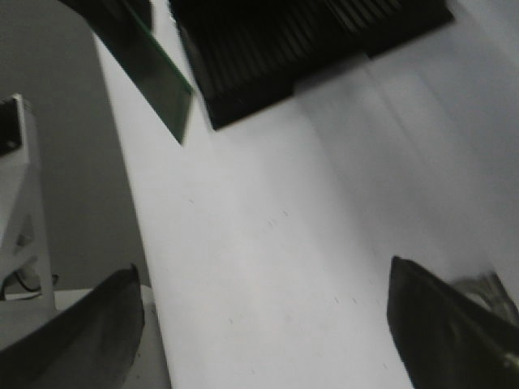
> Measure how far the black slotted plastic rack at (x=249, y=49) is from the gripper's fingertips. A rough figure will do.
0.35 metres
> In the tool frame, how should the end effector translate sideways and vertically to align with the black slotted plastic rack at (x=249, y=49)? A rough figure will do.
left 0.01 metres; up 0.06 metres
